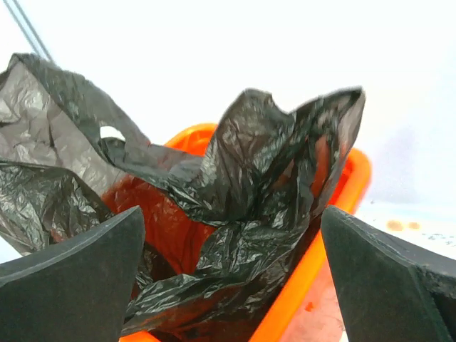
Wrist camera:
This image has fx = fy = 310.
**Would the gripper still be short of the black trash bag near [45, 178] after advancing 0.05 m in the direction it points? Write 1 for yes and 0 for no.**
1

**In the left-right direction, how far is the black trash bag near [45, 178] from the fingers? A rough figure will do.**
Left: 0.17 m.

